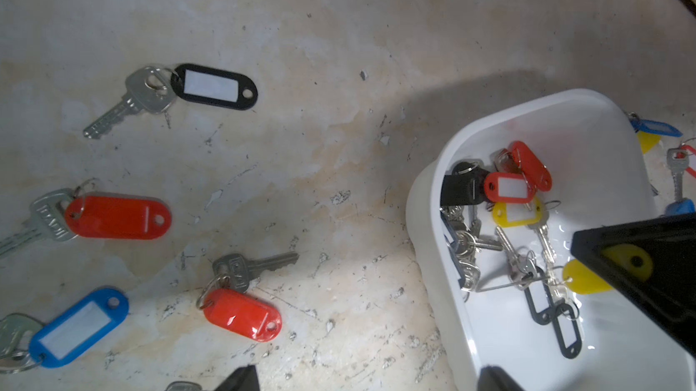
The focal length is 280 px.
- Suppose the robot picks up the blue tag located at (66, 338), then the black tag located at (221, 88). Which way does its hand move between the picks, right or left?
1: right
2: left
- 1: right
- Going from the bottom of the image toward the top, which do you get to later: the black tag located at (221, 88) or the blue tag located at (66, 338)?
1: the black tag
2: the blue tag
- 1: the black tag
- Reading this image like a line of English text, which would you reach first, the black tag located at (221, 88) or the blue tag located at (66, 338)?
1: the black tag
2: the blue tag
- 2: the blue tag
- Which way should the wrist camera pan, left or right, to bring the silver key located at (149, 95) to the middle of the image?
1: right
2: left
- 2: left
